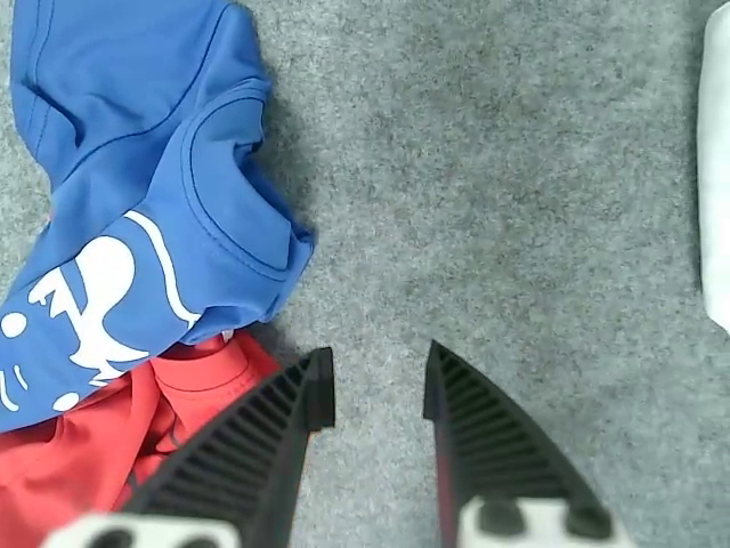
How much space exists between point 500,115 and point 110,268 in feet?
0.618

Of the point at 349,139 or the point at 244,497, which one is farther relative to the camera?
the point at 349,139

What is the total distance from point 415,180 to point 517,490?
18.8 centimetres

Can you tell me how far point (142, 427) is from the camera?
0.236 metres

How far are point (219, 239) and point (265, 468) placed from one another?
0.119m

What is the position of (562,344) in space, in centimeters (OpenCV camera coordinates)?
(9.9, 3.4, 25.6)

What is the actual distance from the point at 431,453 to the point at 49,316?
189mm

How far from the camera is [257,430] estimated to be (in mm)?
100

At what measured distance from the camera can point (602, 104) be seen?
24.3 centimetres

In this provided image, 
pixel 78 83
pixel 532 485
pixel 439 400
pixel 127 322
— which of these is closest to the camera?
pixel 532 485

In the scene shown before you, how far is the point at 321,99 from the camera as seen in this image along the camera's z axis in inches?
9.90

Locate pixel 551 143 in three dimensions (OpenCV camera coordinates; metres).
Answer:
(0.090, -0.063, 0.246)

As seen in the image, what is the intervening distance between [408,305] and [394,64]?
0.384ft

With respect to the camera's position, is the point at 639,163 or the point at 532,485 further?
the point at 639,163

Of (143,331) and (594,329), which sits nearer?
(143,331)

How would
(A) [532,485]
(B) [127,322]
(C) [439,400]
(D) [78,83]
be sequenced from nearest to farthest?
(A) [532,485], (C) [439,400], (B) [127,322], (D) [78,83]

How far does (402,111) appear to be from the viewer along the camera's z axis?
0.818ft

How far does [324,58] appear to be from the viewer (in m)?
0.250

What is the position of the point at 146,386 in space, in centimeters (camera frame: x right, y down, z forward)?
(-9.9, 5.1, 23.6)

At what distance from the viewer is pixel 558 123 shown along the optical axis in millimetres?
245

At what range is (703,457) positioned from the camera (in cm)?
25.7

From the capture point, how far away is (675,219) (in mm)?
247

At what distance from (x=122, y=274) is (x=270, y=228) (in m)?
0.065
